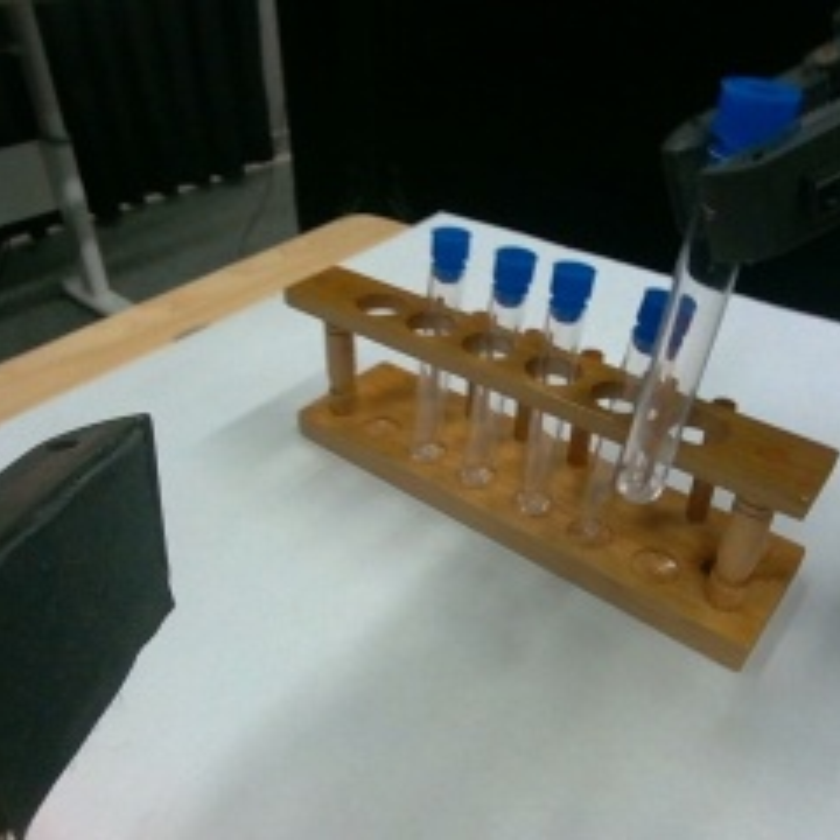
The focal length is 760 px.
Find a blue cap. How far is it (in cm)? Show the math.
Pixel: (757, 113)
Edge pixels: (715, 117), (796, 117)
Apparent size = 796 - 715 = 81 px
Actual size ≈ 1.7 cm
Depth = focal length * actual size / apparent size = 760 * 1.7 / 81 = 16.0 cm
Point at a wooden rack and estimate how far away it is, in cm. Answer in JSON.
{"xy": [694, 568], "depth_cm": 30.9}
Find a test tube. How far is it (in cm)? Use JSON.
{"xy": [512, 257], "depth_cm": 29.1}
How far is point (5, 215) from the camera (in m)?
1.65
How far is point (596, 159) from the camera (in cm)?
104.4
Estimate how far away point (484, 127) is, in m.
1.17
